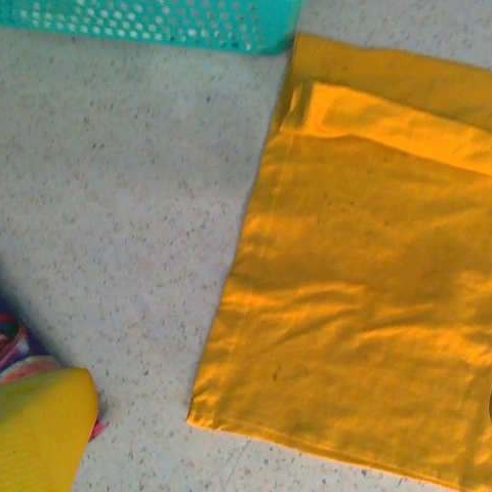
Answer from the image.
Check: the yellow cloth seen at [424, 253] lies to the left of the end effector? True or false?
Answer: false
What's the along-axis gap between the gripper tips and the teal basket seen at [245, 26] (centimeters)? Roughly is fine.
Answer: ~26 centimeters
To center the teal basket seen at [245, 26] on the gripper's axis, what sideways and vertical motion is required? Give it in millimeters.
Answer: 35 millimeters to the left and 84 millimeters up
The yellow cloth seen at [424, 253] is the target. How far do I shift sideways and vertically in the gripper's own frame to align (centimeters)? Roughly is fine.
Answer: 10 centimeters to the right and 7 centimeters down
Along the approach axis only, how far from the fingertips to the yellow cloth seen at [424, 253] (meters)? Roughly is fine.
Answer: ~0.19 meters
